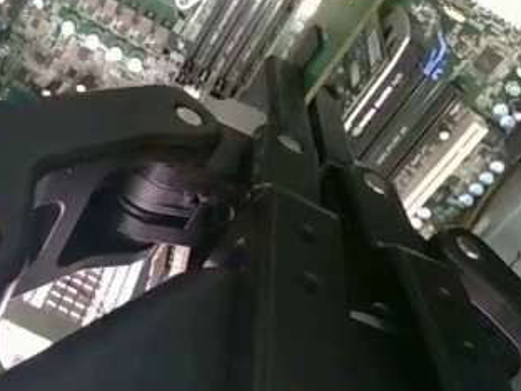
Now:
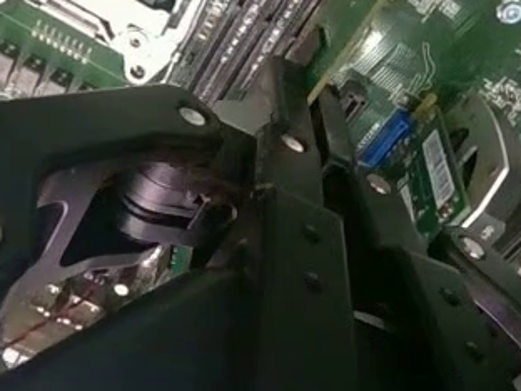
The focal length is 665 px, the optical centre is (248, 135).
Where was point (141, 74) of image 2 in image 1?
[185, 2]
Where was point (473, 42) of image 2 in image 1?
out of view
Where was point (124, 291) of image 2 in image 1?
hidden
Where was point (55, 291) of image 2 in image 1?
hidden
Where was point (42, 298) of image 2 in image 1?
hidden
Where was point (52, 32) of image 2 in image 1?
out of view
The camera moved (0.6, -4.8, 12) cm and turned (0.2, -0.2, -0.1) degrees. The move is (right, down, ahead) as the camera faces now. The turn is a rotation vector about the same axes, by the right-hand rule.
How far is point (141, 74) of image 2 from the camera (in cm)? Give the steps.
Match in image 1: (185, 2)
Lens distortion: small
Without the rotation = (185, 2) rotated by (-0.2, 0.2, 0.1) degrees = (188, 4)
Parallax in y = 4 − 74 = -70 px
Pixels from centre = 4 − 135 = -131 px
Depth = (focal length × move down − pixels from centre × move ahead) ÷ parallax = (665 × (-4.8) − (-131) × 12) ÷ (-70) = (-3192 − (-1572)) ÷ (-70) = -1620 ÷ (-70) = 23.1 cm
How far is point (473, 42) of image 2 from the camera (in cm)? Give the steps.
Match in image 1: out of view, so can't triangulate
Depth by eye ≈ 21.3 cm
